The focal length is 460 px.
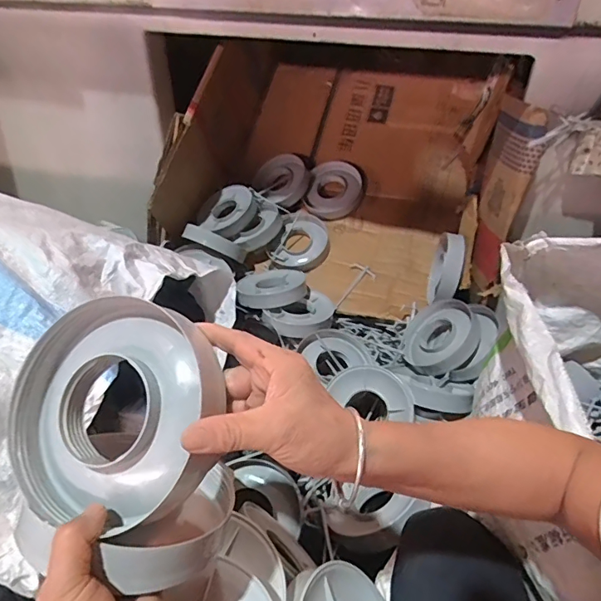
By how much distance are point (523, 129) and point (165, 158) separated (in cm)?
74.1

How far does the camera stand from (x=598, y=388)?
728 millimetres

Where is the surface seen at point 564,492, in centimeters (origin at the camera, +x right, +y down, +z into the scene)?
(18.9, 13.8, 33.3)

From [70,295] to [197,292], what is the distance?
29.6 cm

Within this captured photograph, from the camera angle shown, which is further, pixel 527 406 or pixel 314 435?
pixel 527 406

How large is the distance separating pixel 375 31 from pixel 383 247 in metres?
0.47

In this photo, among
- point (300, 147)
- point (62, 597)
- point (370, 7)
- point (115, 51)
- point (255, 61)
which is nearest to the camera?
point (62, 597)

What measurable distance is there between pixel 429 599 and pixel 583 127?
0.71 m

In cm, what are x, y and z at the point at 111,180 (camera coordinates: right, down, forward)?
(-52.9, -33.6, 130.0)

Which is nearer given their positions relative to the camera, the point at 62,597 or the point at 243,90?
the point at 62,597

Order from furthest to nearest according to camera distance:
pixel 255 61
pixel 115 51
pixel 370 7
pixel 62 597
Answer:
pixel 255 61 → pixel 115 51 → pixel 370 7 → pixel 62 597

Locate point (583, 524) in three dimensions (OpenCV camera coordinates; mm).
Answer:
(199, 157, 326)

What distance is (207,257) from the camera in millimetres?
1065

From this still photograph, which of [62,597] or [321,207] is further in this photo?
[321,207]

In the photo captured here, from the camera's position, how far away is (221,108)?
135.5cm

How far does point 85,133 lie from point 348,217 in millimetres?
747

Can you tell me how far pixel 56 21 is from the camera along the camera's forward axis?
1088mm

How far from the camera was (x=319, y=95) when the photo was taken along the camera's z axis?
1.43 meters

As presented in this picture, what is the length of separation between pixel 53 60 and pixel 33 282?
2.621 ft

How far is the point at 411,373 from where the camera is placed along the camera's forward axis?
920 millimetres

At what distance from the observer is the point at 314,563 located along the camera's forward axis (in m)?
0.63

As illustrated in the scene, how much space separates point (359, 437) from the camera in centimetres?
30.4

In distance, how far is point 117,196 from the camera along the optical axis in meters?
1.31
